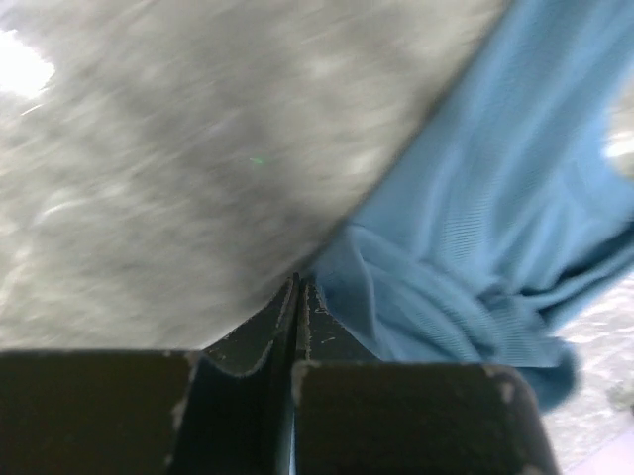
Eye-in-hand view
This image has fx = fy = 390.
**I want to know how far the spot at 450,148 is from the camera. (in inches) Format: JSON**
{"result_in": 5.3}

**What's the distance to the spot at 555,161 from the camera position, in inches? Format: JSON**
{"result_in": 5.9}

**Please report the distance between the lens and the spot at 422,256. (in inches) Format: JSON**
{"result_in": 6.2}

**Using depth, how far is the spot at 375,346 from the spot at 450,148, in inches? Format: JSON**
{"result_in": 3.2}

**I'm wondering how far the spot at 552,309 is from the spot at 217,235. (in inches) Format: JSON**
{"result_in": 7.6}

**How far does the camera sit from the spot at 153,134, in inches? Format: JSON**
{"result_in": 4.2}

